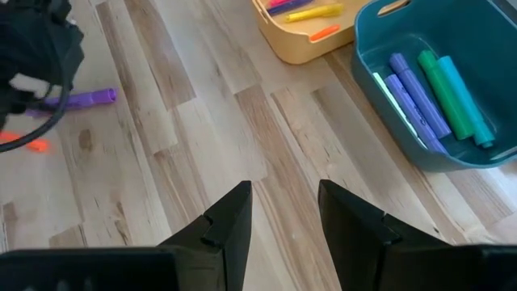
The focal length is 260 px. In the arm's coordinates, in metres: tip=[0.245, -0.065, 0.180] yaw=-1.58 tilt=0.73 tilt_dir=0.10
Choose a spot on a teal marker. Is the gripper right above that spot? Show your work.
Teal marker: at (483, 136)
Where the gripper would land: (288, 224)
Offset right in the image ≈ 0.222 m
Offset up in the image ≈ 0.093 m
Image right, in the arm's axes = (cos(yaw), sin(yaw)) = (cos(-1.58), sin(-1.58)) = (-0.009, -1.000)
Image up, in the arm's axes = (-sin(yaw), cos(yaw)) = (1.000, -0.009)
Move = offset right × image right + offset up × image up = 0.222 × (-0.009, -1.000) + 0.093 × (1.000, -0.009) = (0.091, -0.223) m
Target = tip + move = (0.245, -0.065) + (0.091, -0.223) = (0.336, -0.288) m
Length of the move = √(0.091² + (-0.223)²) = 0.241 m
Lined up (within 0.02 m)? 0.241 ≥ 0.02, so no
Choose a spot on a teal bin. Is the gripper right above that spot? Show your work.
Teal bin: at (464, 28)
Where the gripper would land: (288, 224)
Offset right in the image ≈ 0.215 m
Offset up in the image ≈ 0.219 m
Image right, in the arm's axes = (cos(yaw), sin(yaw)) = (cos(-1.58), sin(-1.58)) = (-0.009, -1.000)
Image up, in the arm's axes = (-sin(yaw), cos(yaw)) = (1.000, -0.009)
Move = offset right × image right + offset up × image up = 0.215 × (-0.009, -1.000) + 0.219 × (1.000, -0.009) = (0.217, -0.217) m
Target = tip + move = (0.245, -0.065) + (0.217, -0.217) = (0.462, -0.282) m
Length of the move = √(0.217² + (-0.217)²) = 0.307 m
Lined up (within 0.02 m)? 0.307 ≥ 0.02, so no
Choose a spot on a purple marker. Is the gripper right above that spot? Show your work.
Purple marker: at (405, 73)
Where the gripper would land: (288, 224)
Offset right in the image ≈ 0.150 m
Offset up in the image ≈ 0.178 m
Image right, in the arm's axes = (cos(yaw), sin(yaw)) = (cos(-1.58), sin(-1.58)) = (-0.009, -1.000)
Image up, in the arm's axes = (-sin(yaw), cos(yaw)) = (1.000, -0.009)
Move = offset right × image right + offset up × image up = 0.150 × (-0.009, -1.000) + 0.178 × (1.000, -0.009) = (0.177, -0.152) m
Target = tip + move = (0.245, -0.065) + (0.177, -0.152) = (0.422, -0.217) m
Length of the move = √(0.177² + (-0.152)²) = 0.233 m
Lined up (within 0.02 m)? 0.233 ≥ 0.02, so no
